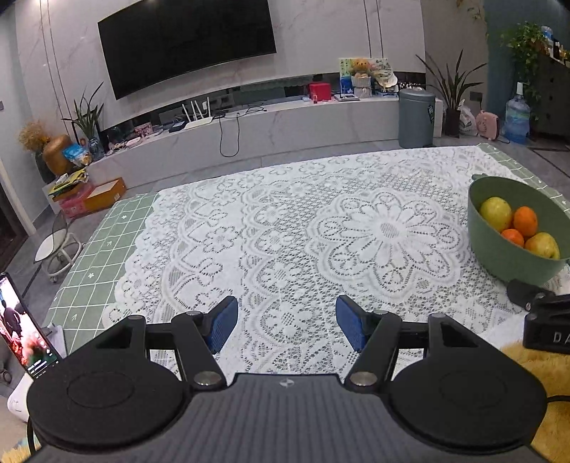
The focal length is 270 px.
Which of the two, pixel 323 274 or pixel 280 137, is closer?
pixel 323 274

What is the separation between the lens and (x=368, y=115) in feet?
5.383

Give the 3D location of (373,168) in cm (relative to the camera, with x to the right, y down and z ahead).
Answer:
(19.6, -15.6, 56.1)

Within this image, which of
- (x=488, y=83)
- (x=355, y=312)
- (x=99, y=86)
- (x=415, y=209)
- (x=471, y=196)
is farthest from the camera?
(x=488, y=83)

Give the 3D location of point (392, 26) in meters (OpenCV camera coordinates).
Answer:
(0.803, -1.599, 1.416)

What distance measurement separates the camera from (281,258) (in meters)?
0.381

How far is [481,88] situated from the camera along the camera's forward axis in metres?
1.707

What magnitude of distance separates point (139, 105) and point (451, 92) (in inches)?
96.63

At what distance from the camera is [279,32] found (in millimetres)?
1437

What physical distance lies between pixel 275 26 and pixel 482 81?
6.285 feet

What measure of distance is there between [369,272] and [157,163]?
5.951 feet

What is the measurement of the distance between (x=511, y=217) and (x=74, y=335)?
70.6 cm

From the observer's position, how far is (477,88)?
1709mm

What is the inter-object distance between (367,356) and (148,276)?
402 mm

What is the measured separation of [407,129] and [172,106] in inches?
66.78

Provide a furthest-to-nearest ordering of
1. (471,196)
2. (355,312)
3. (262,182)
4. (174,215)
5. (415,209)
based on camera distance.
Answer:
(262,182), (174,215), (415,209), (471,196), (355,312)

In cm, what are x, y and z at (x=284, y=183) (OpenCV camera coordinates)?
(-0.5, -11.5, 55.5)

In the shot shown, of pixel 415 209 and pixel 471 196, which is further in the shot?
pixel 415 209

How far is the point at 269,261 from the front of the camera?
37.9 cm

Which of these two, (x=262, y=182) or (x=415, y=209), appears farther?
(x=262, y=182)

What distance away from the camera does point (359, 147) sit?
67.26 inches

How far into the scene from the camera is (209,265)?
0.389 meters

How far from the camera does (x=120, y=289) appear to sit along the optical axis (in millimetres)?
373
